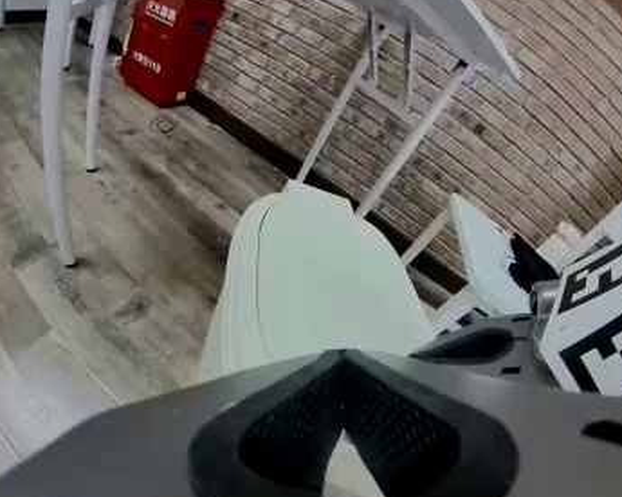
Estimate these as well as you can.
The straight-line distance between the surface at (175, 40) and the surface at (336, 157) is 844 millimetres.
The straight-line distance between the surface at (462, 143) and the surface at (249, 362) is 973 millimetres.
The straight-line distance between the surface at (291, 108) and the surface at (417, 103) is 509 millimetres.
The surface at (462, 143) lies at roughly 829 millimetres from the camera.
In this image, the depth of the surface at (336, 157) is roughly 1058 millimetres.
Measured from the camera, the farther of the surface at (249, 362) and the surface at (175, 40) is the surface at (175, 40).
